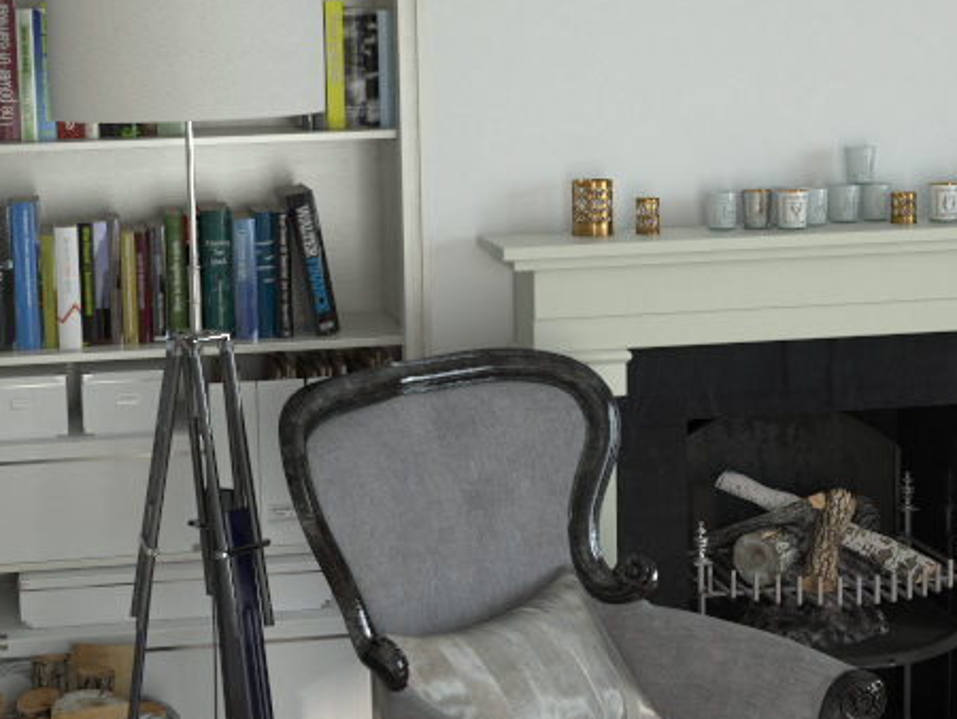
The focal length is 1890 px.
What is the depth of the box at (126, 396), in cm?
382.8
